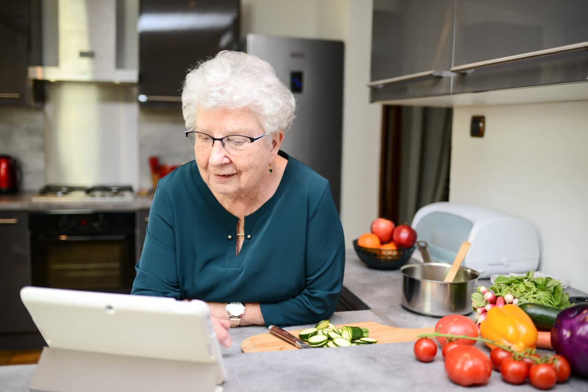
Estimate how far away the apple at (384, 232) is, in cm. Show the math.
Edge pixels: (382, 217), (382, 244)
Real size: about 9.7 cm
Size in pixels = 244 - 217 = 27 px
Focal length: about 530 px
Distance = focal length * real size / size in pixels = 530 * 9.7 / 27 = 190.4 cm
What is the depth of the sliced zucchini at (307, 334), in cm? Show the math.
Edge pixels: (300, 340), (315, 327)
Real size: about 4.7 cm
Size in pixels = sqrt((315 - 300)^2 + (340 - 327)^2) = 20 px
Distance = focal length * real size / size in pixels = 530 * 4.7 / 20 = 124.5 cm
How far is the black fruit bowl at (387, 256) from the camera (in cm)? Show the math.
Edge pixels: (352, 242), (414, 250)
Real size: about 23.0 cm
Size in pixels = sqrt((414 - 352)^2 + (250 - 242)^2) = 63 px
Distance = focal length * real size / size in pixels = 530 * 23.0 / 63 = 193.5 cm
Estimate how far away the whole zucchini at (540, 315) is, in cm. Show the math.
Edge pixels: (518, 305), (558, 314)
Real size: about 8.7 cm
Size in pixels = sqrt((558 - 518)^2 + (314 - 305)^2) = 41 px
Distance = focal length * real size / size in pixels = 530 * 8.7 / 41 = 112.5 cm
